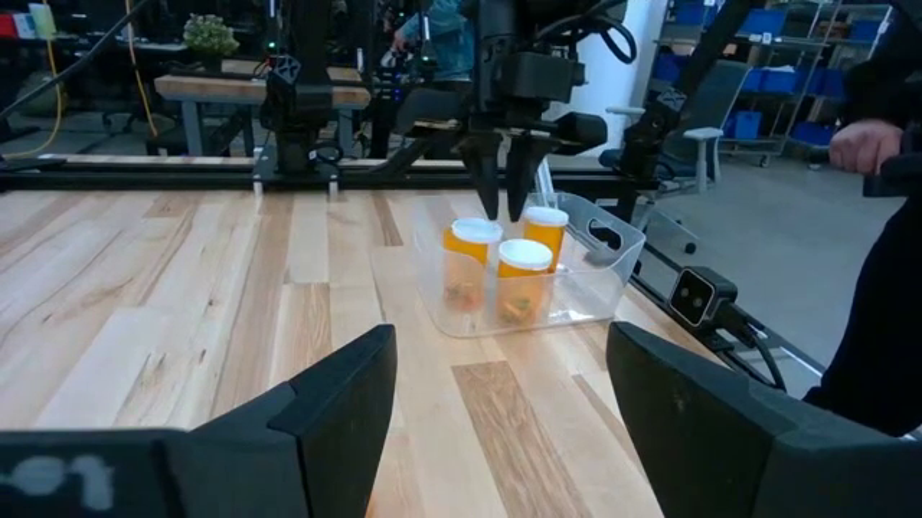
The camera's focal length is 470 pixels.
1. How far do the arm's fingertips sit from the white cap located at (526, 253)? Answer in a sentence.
The white cap located at (526, 253) sits 29.2 centimetres from the gripper's fingertips.
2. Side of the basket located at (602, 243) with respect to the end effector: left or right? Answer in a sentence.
Measured against the claw, the basket located at (602, 243) lies right.
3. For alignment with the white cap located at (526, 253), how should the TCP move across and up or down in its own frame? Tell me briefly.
Go 4.1 centimetres to the right and 7.2 centimetres down.
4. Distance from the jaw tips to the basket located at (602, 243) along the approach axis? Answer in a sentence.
Depth-wise, along the approach, the basket located at (602, 243) lies in front of the fingers by 36.6 centimetres.
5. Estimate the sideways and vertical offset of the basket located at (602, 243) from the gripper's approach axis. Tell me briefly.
It's 13.2 centimetres to the right and 9.0 centimetres down.
